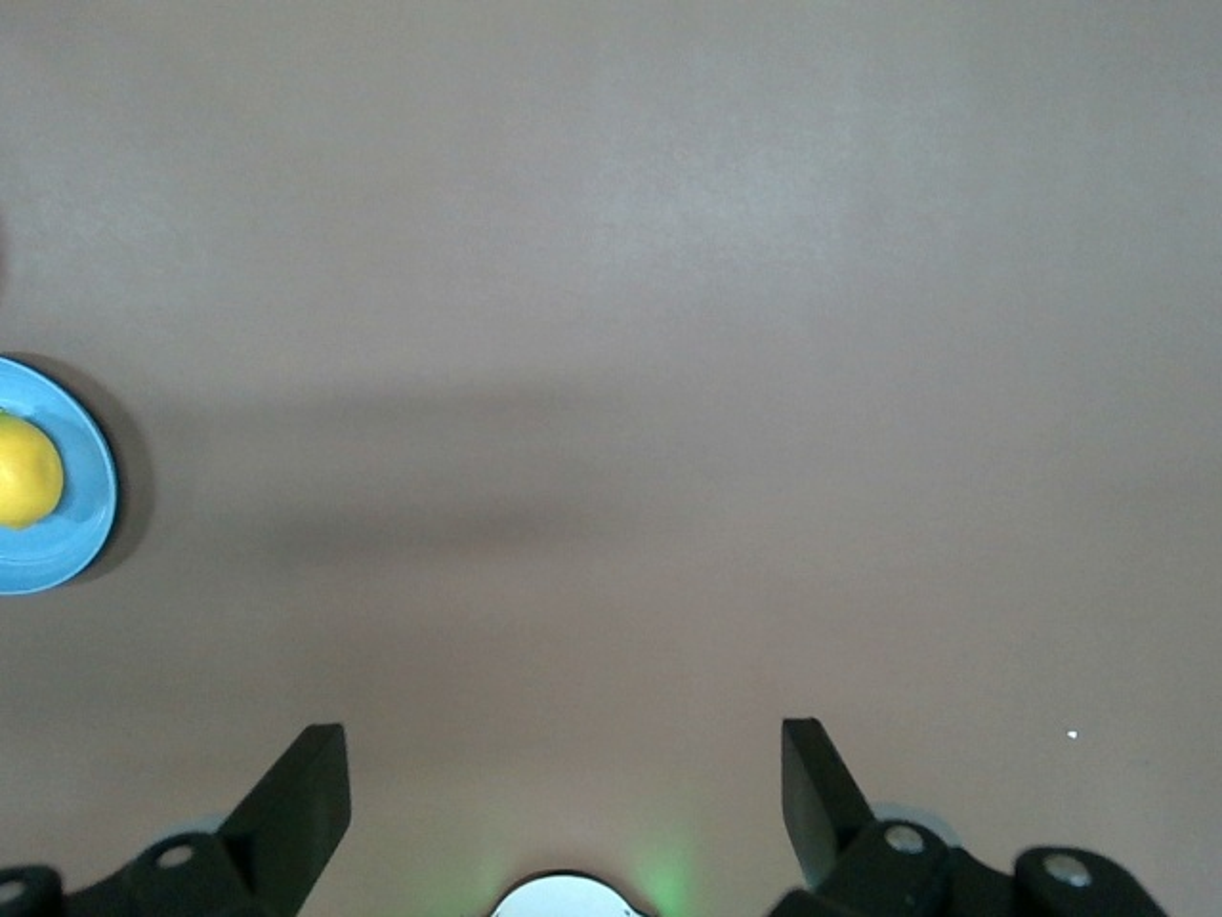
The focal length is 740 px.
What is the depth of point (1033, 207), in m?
0.56
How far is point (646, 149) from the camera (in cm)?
55.0
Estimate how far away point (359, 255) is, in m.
0.57
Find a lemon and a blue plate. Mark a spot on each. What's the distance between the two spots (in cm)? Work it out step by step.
Lemon: pixel (31, 469), depth ≈ 55.1 cm
Blue plate: pixel (48, 553), depth ≈ 60.3 cm
Gap in the image plane ≈ 7.5 cm
Depth gap = 60.3 - 55.1 = 5.2 cm
Total distance = sqrt(gap in the image plane^2 + depth gap^2) = sqrt(7.5^2 + 5.2^2) = 9.1 cm
